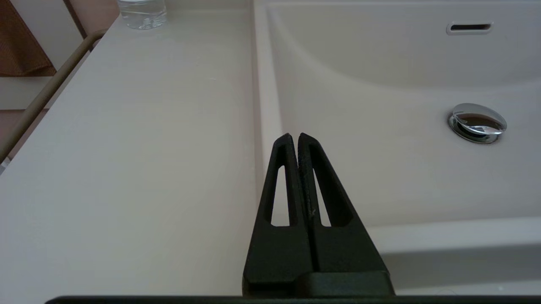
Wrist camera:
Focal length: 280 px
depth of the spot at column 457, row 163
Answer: Roughly 34.1 centimeters
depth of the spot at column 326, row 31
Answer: Roughly 38.0 centimeters
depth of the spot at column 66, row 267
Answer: Roughly 19.7 centimeters
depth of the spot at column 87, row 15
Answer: Roughly 47.9 centimeters
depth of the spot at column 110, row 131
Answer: Roughly 28.5 centimeters
